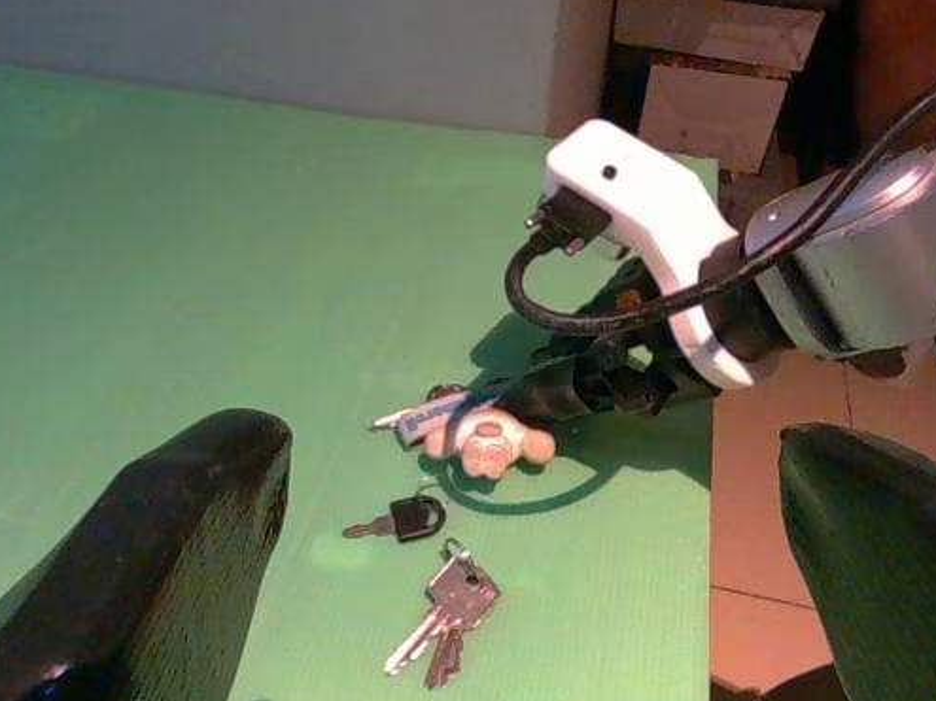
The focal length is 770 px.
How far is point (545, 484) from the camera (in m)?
0.32
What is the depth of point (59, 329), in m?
0.38
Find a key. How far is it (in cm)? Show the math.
Pixel: (418, 516)
Endpoints: (343, 533), (442, 511)
Apparent size = sqrt((442 - 343)**2 + (533 - 511)**2) = 101 px
Real size ~ 4.1 cm
Depth = focal length * real size / apparent size = 770 * 4.1 / 101 = 31.3 cm
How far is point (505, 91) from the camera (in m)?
0.54
